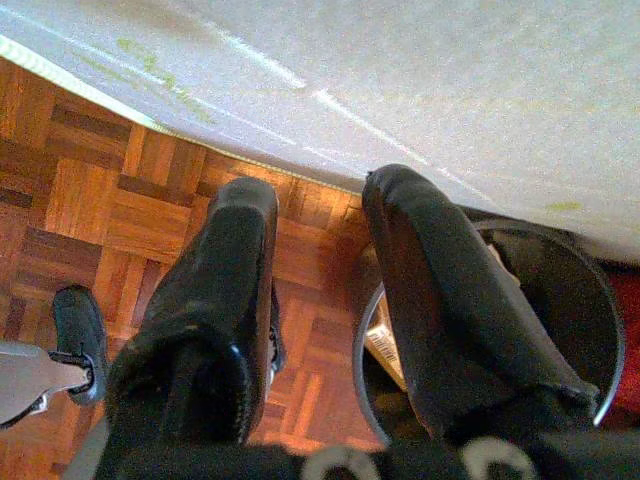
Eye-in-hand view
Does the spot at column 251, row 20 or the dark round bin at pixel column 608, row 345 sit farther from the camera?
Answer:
dark round bin at pixel column 608, row 345
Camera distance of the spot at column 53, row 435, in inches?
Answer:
28.2
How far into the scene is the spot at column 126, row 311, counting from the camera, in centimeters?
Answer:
70.4
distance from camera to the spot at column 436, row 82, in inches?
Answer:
5.2
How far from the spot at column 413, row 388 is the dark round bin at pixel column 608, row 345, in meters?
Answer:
0.511
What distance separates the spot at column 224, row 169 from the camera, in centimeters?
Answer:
68.1
